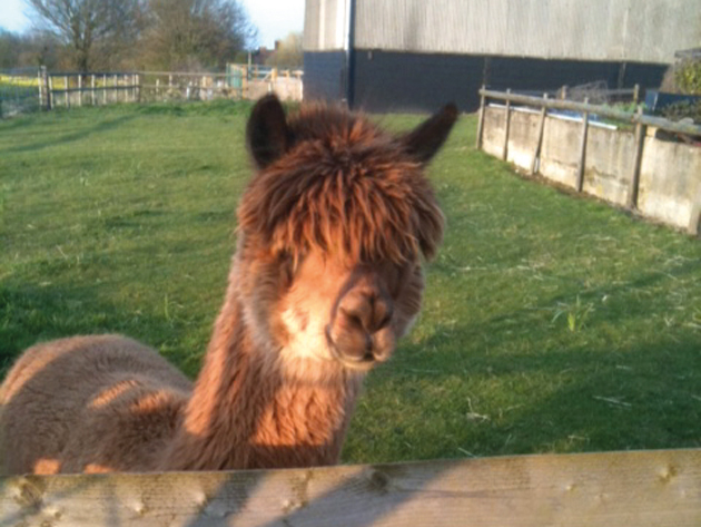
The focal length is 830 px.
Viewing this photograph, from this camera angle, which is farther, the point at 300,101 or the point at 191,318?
the point at 191,318

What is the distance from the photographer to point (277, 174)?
292cm

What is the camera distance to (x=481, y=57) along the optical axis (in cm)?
3859

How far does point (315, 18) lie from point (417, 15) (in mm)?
6160

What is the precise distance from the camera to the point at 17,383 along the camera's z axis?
4828mm

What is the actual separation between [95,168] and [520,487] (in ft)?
57.0

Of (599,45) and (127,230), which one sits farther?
(599,45)

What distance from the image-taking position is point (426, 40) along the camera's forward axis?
3772 cm

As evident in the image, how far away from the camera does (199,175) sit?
17.7 metres

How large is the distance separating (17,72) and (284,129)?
2017 inches

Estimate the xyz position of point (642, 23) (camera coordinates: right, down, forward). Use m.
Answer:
(14.29, -11.70, 40.59)

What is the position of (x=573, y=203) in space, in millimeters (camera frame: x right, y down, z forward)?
(3993, -1075, 14852)

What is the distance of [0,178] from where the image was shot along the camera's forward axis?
16984mm

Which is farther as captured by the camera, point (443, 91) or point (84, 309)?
point (443, 91)

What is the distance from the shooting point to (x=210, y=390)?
3.10 metres

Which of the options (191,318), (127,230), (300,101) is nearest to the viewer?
(300,101)

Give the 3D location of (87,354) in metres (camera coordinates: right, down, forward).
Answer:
(-1.50, 0.52, 4.72)

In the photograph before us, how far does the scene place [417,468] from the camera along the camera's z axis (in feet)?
8.23

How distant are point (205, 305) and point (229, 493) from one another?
5984 millimetres

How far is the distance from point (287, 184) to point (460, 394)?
3948mm

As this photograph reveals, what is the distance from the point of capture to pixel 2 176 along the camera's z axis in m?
17.3

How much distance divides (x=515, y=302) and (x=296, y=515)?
6568 mm

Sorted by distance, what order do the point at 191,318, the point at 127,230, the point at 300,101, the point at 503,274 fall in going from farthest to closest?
1. the point at 127,230
2. the point at 503,274
3. the point at 191,318
4. the point at 300,101
